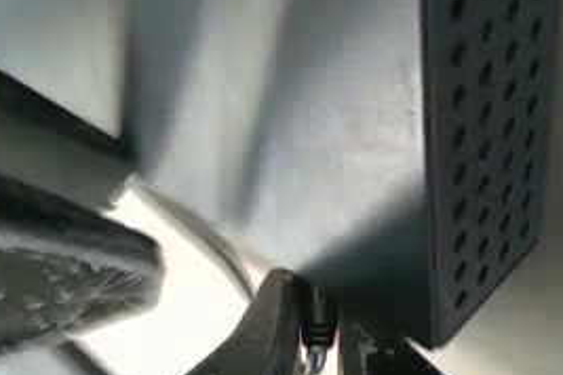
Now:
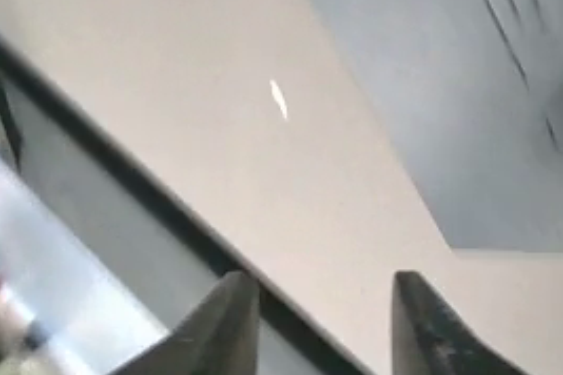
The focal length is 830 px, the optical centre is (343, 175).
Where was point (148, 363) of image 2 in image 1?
on the gripper
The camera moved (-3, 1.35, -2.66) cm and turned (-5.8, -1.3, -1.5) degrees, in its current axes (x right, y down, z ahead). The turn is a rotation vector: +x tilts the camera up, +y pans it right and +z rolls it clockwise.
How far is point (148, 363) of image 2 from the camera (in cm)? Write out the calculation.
Match in image 1: it moves with the camera, so can't triangulate
Estimated depth: about 9.8 cm
